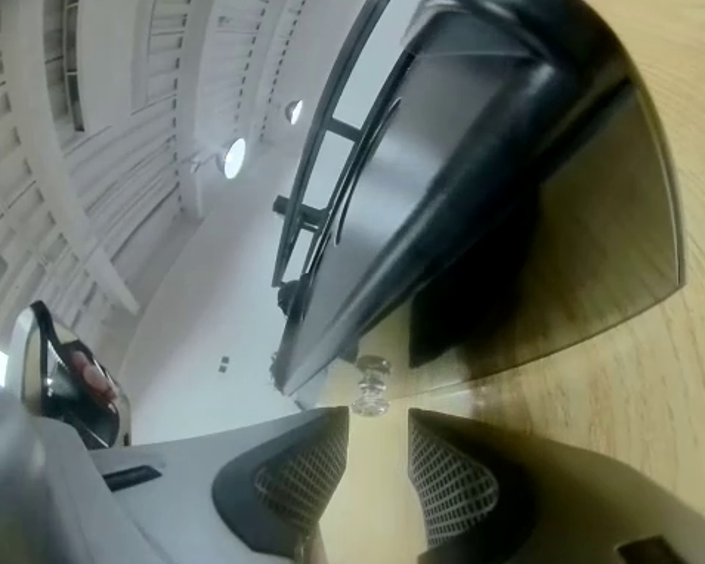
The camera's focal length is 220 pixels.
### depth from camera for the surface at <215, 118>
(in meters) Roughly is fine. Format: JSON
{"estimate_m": 4.3}

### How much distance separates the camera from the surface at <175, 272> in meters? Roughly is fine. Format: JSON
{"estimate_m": 4.1}

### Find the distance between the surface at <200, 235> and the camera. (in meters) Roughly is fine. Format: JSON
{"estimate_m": 4.7}

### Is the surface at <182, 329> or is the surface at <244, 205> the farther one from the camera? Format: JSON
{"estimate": "surface at <244, 205>"}

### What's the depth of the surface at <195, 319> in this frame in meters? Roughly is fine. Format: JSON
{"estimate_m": 3.8}

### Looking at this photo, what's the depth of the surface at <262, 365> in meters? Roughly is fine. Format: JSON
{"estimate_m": 4.0}

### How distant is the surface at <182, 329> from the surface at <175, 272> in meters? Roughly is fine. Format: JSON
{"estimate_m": 1.3}

